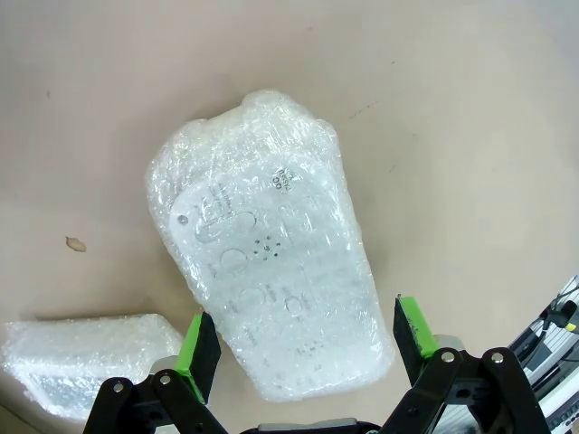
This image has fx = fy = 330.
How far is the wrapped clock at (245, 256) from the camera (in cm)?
14.3
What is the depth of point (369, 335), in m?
0.157
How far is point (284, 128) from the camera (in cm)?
12.0
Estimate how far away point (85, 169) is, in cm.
16.6
